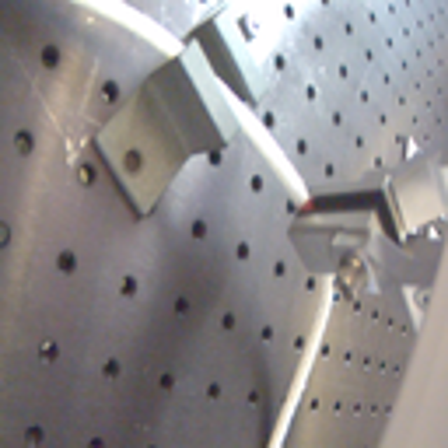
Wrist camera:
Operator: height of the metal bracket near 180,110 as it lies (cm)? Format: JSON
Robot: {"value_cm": 2.8}
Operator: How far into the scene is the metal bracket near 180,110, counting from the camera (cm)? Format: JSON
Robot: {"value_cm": 13.2}
